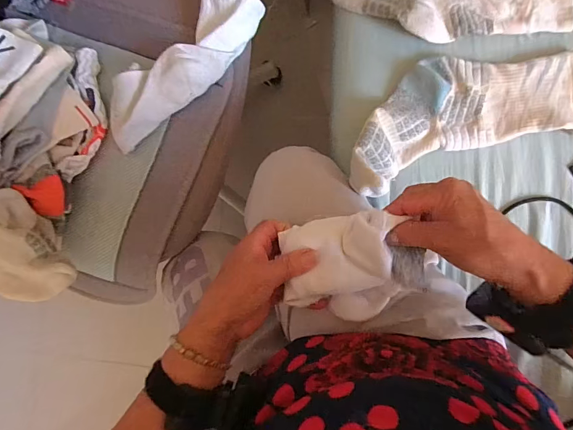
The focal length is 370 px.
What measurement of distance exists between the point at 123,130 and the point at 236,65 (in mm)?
179

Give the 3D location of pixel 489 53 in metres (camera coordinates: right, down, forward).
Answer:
(0.265, -0.211, 0.467)

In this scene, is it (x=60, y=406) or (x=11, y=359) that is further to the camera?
(x=60, y=406)

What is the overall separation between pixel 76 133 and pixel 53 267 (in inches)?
7.20

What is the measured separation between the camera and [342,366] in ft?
1.035

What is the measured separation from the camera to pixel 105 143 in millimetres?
528

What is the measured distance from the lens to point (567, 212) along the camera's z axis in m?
0.438

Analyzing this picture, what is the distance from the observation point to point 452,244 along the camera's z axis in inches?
11.48

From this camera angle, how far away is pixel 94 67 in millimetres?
538

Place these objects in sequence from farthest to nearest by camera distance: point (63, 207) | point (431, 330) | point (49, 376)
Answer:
1. point (49, 376)
2. point (63, 207)
3. point (431, 330)

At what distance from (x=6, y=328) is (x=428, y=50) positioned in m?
1.536

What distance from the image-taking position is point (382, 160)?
0.427 metres

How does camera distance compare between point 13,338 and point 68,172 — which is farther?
point 13,338

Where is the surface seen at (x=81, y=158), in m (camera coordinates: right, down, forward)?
(-0.281, -0.078, 0.525)

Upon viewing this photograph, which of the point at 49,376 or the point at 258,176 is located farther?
the point at 49,376

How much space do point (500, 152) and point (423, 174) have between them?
9.9 cm

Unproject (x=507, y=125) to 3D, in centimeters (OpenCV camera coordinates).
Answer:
(27.2, -11.0, 44.1)

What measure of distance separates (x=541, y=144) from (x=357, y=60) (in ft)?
0.840

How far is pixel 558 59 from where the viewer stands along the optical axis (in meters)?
0.436

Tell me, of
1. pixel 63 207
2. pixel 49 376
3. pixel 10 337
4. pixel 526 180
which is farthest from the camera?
pixel 49 376

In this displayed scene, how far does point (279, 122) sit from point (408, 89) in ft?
1.849

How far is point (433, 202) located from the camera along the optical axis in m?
0.299

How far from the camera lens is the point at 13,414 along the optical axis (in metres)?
1.419
